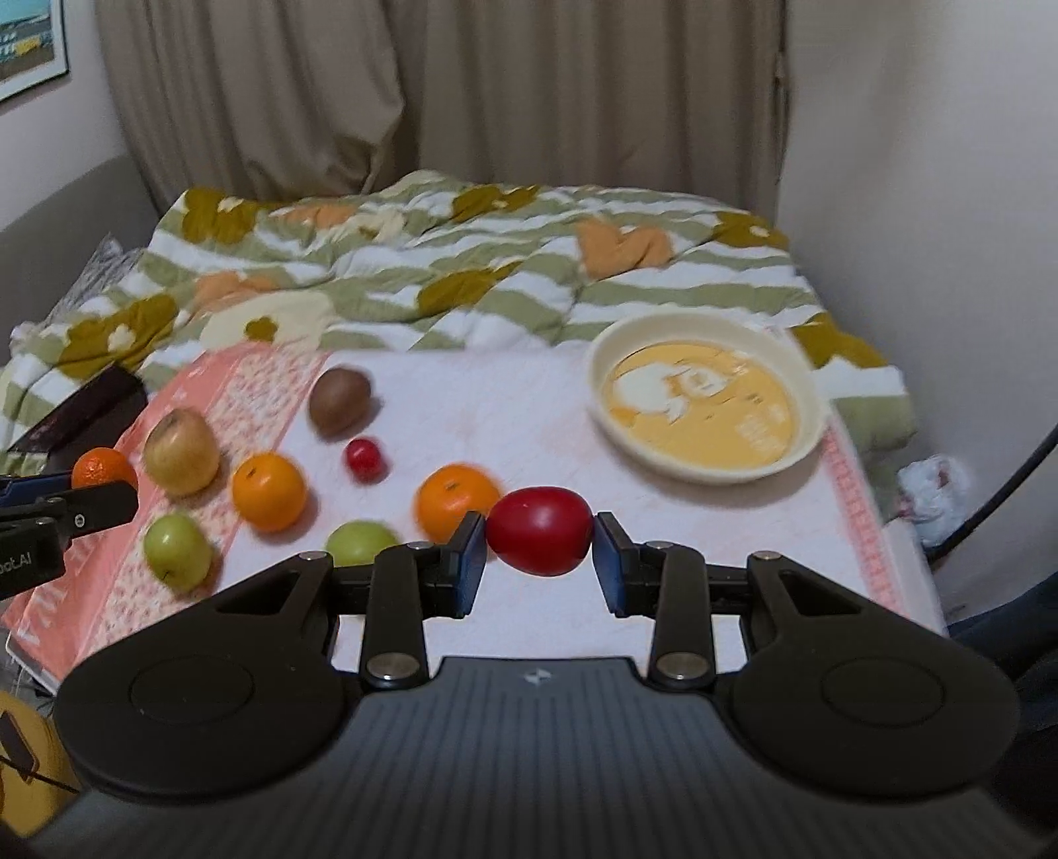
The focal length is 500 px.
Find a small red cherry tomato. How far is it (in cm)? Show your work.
Location: (362, 458)
Endpoints: (352, 440), (377, 482)
Apparent span = √((377 - 352)² + (482 - 440)²) = 49 px
Actual span ≈ 3.6 cm
Depth = focal length × actual span / apparent span = 500 × 3.6 / 49 = 36.7 cm
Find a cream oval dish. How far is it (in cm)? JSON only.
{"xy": [708, 397], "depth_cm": 39.7}
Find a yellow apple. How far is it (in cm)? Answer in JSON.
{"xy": [180, 460], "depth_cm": 30.9}
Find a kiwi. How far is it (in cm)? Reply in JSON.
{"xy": [339, 400], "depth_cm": 37.4}
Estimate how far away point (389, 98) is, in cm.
112.5
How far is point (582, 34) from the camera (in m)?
1.076
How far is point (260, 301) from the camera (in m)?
0.830
